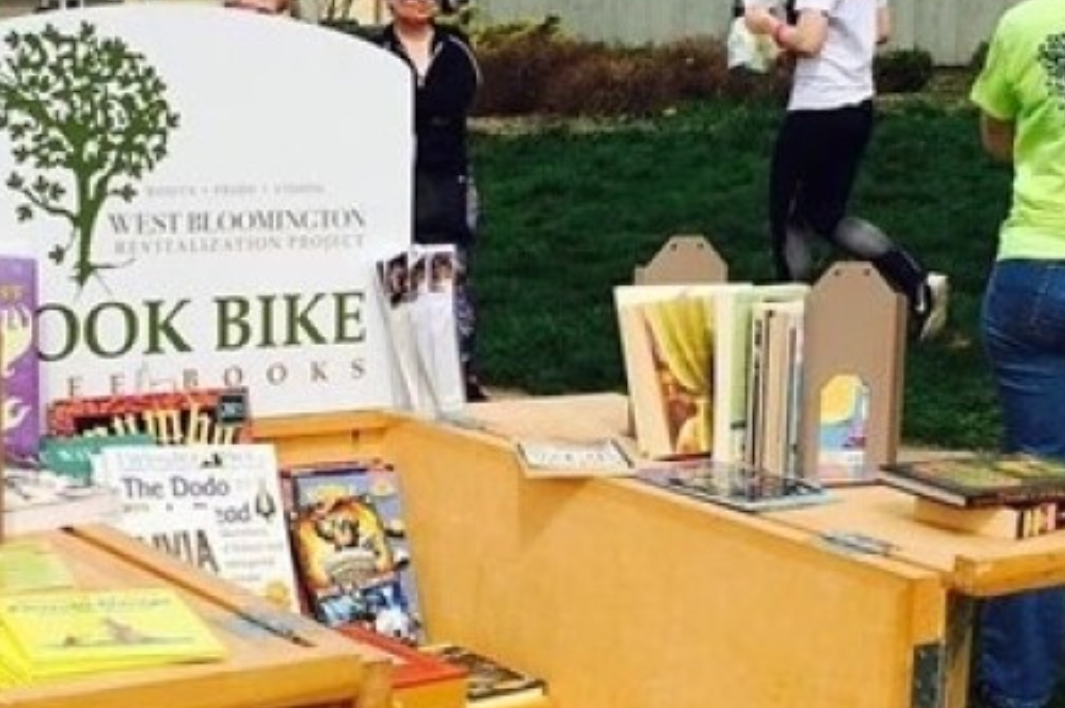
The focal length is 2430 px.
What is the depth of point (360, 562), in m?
4.203
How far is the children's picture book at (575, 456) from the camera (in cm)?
381.6
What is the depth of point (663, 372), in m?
3.934
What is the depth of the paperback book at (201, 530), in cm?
402.7
